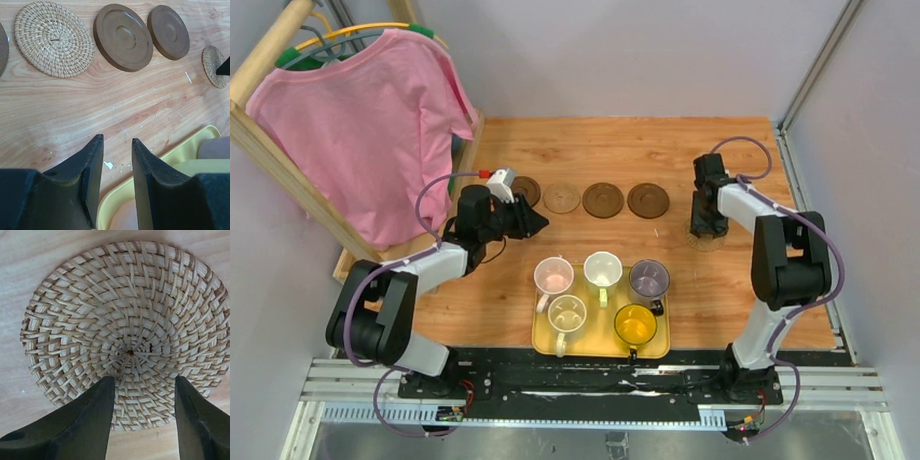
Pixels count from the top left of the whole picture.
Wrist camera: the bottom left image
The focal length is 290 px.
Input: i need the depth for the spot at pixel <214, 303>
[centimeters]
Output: 13.4 centimeters
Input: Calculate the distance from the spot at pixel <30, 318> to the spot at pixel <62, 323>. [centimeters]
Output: 1.5 centimeters
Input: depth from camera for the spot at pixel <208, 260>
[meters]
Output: 0.129 meters
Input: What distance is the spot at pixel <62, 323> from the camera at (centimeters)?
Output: 14.1 centimeters
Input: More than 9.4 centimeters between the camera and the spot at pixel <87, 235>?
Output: yep
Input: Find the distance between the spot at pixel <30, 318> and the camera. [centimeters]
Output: 14.1 centimeters
